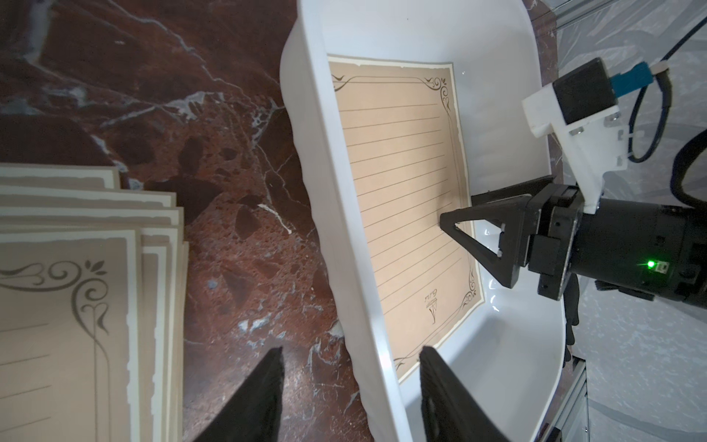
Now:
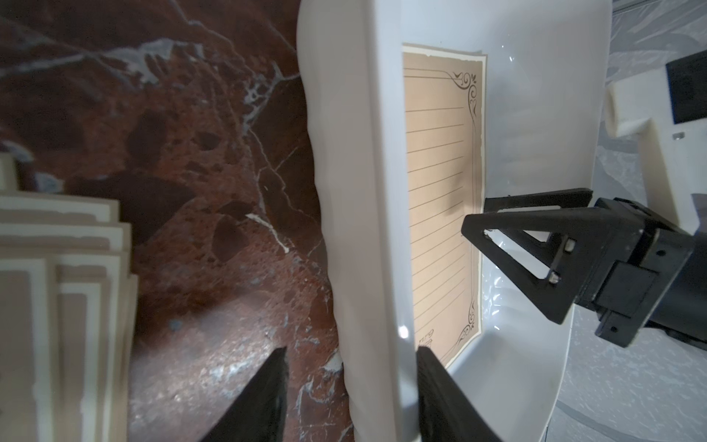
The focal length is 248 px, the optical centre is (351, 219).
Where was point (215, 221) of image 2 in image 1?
[237, 209]
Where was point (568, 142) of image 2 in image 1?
[521, 131]
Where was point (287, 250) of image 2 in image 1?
[290, 231]
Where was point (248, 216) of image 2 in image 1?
[259, 205]
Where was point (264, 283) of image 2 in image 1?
[275, 257]
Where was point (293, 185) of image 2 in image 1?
[291, 182]
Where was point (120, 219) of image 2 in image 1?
[177, 204]
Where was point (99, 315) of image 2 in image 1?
[165, 269]
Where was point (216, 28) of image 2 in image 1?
[231, 81]
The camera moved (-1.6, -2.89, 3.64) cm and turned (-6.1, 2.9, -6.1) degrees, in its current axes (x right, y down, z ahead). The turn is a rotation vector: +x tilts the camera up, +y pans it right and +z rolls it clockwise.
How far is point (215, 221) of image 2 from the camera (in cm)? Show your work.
Same point in image 1: (237, 209)
Lens distortion: small
With the camera's turn undone = (237, 209) rotated by (6.1, -2.9, 6.1) degrees = (223, 169)
Disparity in y = 169 - 221 = -52 px
Pixels from centre = 169 - 219 = -50 px
Depth = (focal length * move down - pixels from centre * move ahead) / disparity = (248 * (-2.89) - (-50) * 3.64) / (-52) = (-716.72 - (-182)) / (-52) = -534.72 / (-52) = 10.3 cm
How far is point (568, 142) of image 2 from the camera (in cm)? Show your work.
Same point in image 1: (521, 131)
Lens distortion: small
With the camera's turn undone = (521, 131) rotated by (6.1, -2.9, 6.1) degrees = (519, 122)
Disparity in x = 519 - 568 = -49 px
Pixels from centre = 519 - 351 = 168 px
Depth = (focal length * move right - pixels from centre * move ahead) / disparity = (248 * (-1.6) - 168 * 3.64) / (-49) = (-396.8 - 611.52) / (-49) = -1008.32 / (-49) = 20.6 cm
